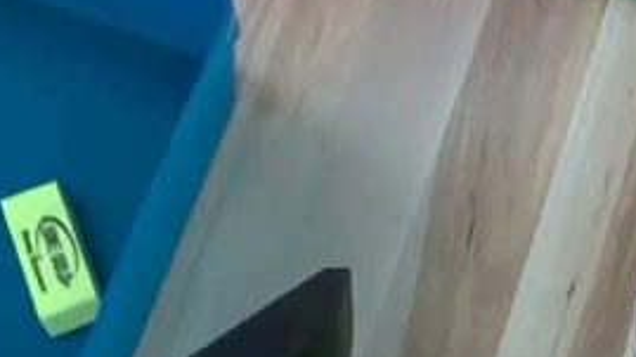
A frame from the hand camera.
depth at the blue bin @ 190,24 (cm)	28.0
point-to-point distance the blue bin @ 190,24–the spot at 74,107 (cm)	5.4
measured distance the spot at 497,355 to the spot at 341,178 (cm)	8.6
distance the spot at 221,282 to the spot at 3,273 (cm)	7.4
